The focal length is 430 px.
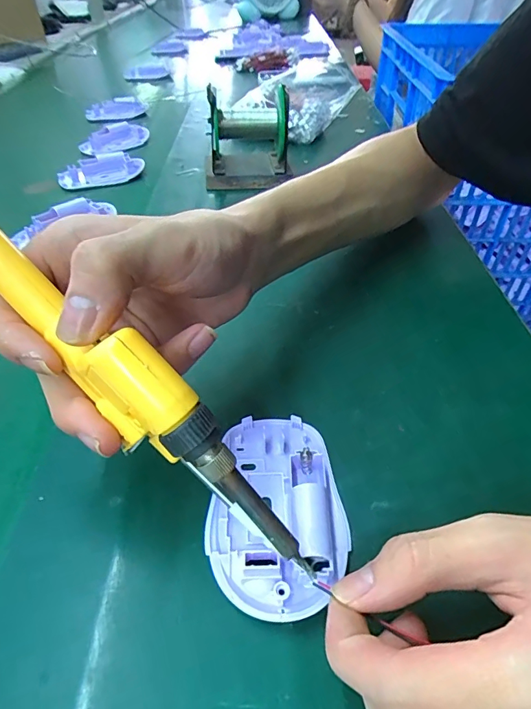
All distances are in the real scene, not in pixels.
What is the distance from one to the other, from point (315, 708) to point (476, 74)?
371 millimetres

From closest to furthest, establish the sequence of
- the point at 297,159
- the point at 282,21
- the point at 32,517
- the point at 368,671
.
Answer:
1. the point at 368,671
2. the point at 32,517
3. the point at 297,159
4. the point at 282,21

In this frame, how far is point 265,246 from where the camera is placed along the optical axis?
22.4cm

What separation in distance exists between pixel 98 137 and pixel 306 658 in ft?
1.972

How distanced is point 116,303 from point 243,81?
878mm

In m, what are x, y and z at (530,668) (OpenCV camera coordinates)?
(0.064, 0.076, 0.104)

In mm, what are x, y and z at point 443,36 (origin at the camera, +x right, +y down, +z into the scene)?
(337, -602, 812)

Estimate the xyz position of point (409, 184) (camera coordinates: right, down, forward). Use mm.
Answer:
(111, -131, 331)

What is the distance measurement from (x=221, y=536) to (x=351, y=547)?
58 millimetres

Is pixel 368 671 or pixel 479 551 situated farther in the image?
pixel 479 551

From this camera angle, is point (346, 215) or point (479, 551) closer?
point (479, 551)

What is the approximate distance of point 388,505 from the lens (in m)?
0.204

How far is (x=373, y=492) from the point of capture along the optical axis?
209mm

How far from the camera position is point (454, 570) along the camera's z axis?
0.147 meters

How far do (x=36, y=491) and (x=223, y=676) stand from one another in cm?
11.8

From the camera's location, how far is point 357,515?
0.654 feet

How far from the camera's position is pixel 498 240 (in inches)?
25.70

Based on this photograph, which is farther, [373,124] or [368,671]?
[373,124]

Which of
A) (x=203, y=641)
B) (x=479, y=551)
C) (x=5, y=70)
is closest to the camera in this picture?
(x=479, y=551)

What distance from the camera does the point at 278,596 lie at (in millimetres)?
172

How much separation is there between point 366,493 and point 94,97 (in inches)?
52.16

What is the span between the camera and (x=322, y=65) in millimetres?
934

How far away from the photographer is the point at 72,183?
1.535ft
